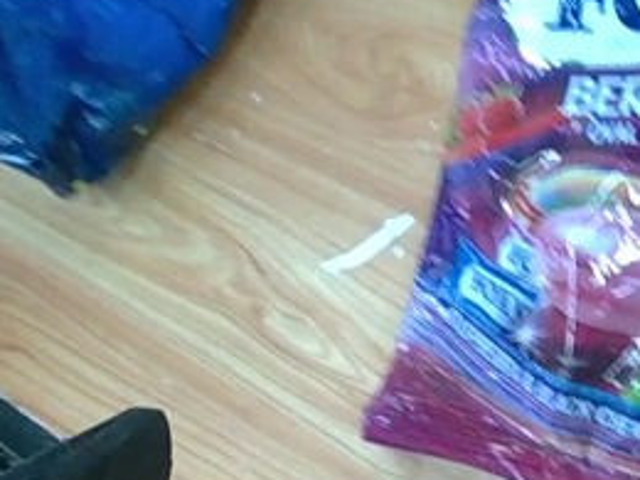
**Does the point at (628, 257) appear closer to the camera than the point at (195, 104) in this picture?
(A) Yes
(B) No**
A

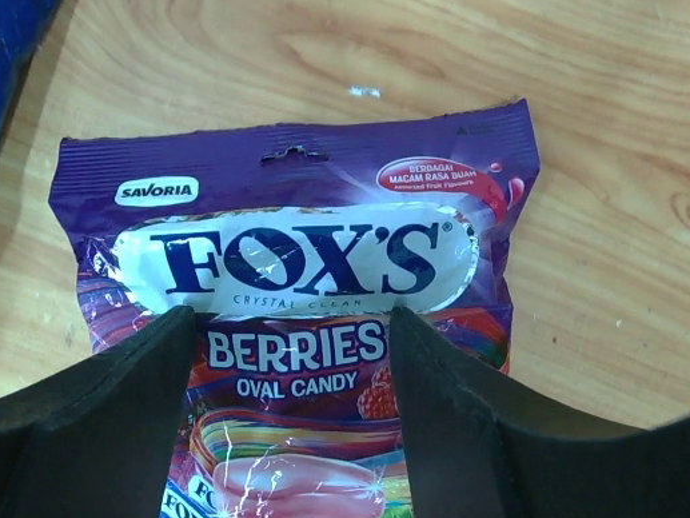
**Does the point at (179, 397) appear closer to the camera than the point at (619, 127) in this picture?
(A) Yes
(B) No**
A

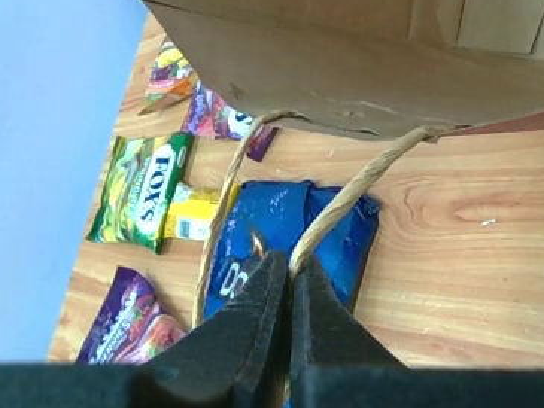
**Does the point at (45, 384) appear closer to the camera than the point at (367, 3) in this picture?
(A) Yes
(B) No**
A

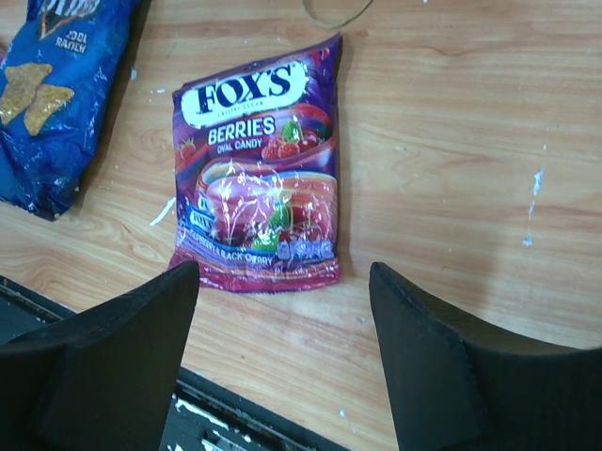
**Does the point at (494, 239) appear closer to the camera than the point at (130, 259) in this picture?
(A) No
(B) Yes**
B

